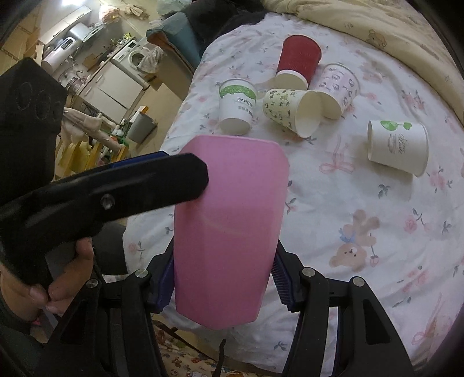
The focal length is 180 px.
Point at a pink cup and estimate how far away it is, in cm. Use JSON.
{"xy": [226, 232], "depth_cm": 7.9}
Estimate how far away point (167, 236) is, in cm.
27.5
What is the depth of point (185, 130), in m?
0.35
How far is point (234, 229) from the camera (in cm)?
8.0
